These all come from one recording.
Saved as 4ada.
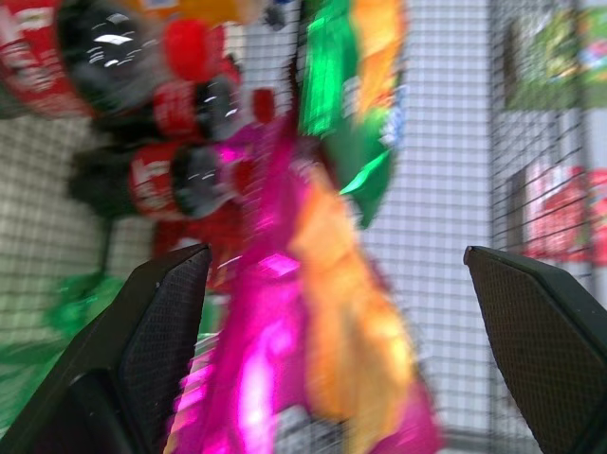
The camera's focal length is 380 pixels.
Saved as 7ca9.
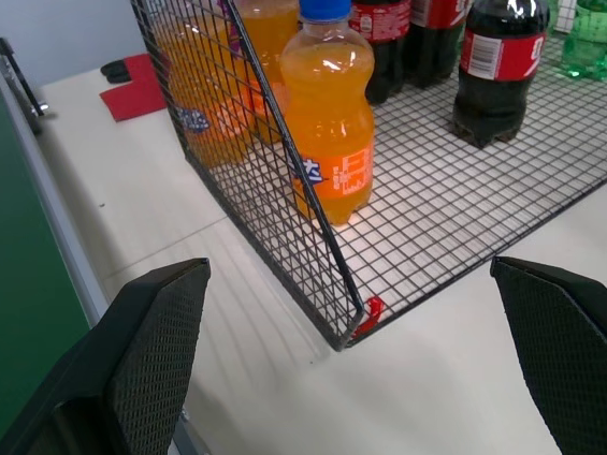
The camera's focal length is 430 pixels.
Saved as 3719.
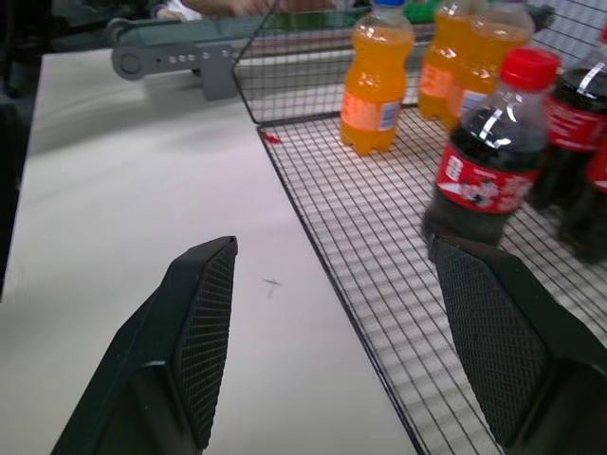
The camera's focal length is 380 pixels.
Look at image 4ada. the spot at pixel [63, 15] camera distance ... 6.7 inches
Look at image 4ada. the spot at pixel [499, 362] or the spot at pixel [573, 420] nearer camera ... The spot at pixel [573, 420]
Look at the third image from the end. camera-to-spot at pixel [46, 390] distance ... 2.2 inches
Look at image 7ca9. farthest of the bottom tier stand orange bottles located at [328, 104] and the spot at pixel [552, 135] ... The spot at pixel [552, 135]
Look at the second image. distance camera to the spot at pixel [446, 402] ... 8.6 inches
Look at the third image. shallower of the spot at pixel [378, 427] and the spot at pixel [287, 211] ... The spot at pixel [378, 427]
